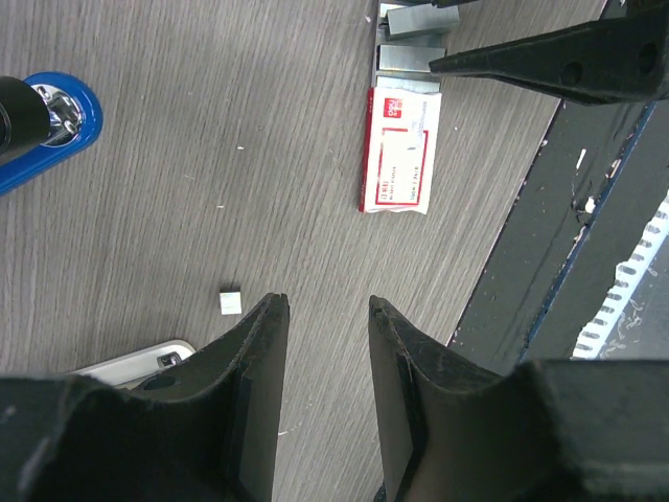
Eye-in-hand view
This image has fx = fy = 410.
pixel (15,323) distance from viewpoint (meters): 0.231
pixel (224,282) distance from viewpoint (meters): 0.246
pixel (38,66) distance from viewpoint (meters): 0.193
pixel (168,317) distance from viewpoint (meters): 0.247
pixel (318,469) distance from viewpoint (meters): 0.308
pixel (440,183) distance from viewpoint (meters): 0.250
